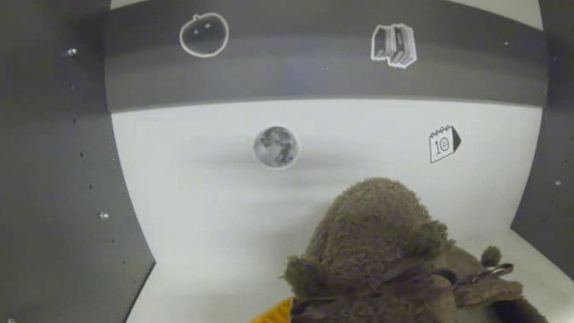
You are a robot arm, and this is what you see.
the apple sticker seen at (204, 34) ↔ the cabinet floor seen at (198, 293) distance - 276 mm
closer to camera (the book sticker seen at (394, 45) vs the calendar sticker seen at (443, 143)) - The book sticker
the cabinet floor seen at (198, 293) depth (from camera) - 241 mm
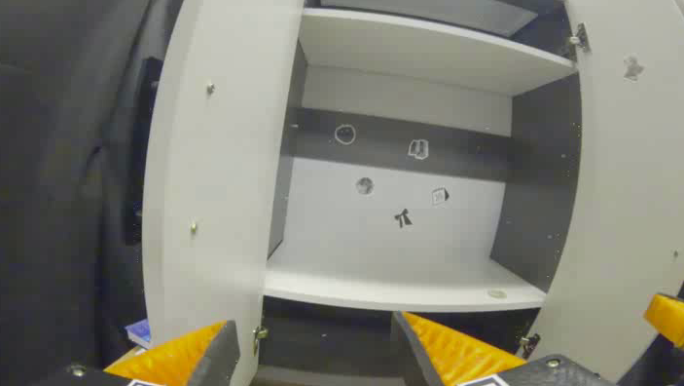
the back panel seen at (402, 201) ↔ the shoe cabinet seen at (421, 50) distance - 342 mm
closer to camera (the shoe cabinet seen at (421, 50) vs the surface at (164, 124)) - The surface at (164, 124)
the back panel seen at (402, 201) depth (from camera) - 646 mm
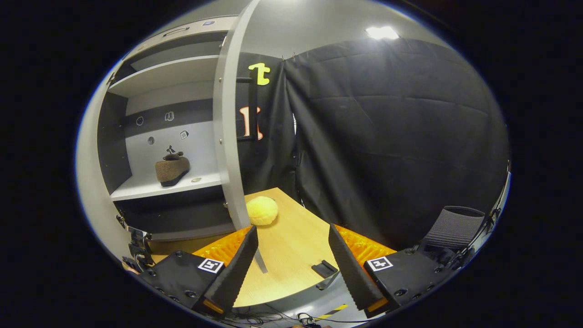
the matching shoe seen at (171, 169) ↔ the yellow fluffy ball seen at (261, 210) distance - 403 mm
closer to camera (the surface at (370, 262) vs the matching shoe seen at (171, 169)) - The surface at (370, 262)
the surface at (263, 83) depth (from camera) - 1013 mm
